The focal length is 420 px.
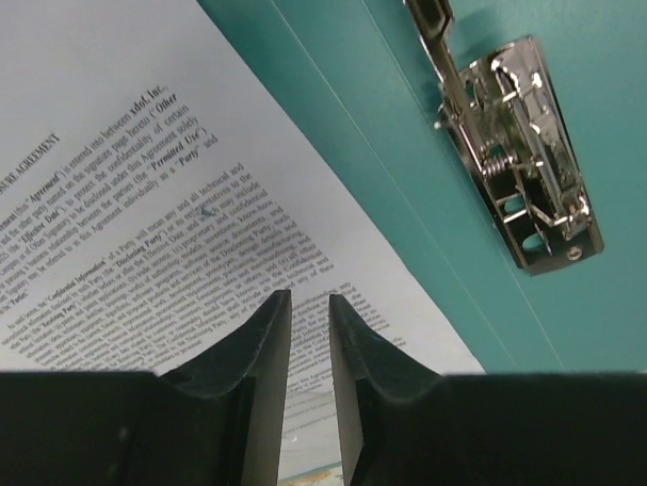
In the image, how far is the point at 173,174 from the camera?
5.92 inches

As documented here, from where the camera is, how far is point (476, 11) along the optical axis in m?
0.12

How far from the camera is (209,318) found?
0.20 metres

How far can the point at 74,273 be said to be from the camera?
0.18 metres

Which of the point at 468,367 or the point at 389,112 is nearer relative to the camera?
the point at 389,112

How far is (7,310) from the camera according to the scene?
19.3 centimetres

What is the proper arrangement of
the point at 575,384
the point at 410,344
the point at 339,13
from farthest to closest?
the point at 410,344
the point at 339,13
the point at 575,384

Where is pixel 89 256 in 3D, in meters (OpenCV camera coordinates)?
(-0.099, 0.006, 0.173)

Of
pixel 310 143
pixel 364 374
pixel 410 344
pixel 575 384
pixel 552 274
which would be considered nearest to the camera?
pixel 575 384

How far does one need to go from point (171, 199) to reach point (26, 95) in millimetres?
55

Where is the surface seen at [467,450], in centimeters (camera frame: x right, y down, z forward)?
(1.0, 1.5, 2.9)

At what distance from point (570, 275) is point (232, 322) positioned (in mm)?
156

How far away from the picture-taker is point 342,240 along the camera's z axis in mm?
171

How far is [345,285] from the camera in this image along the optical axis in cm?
18.7

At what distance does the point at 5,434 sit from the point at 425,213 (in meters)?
0.15

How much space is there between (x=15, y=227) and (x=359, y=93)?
0.473 feet

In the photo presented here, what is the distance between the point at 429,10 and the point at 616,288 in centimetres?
15.5

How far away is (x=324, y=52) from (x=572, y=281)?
0.486 feet

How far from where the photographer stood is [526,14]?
12.2 centimetres

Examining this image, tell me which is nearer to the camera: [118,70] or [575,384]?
[575,384]

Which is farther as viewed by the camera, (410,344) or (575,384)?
(410,344)

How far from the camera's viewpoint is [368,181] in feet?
0.51

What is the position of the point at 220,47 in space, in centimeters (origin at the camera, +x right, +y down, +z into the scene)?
(-3.1, -5.9, 12.5)
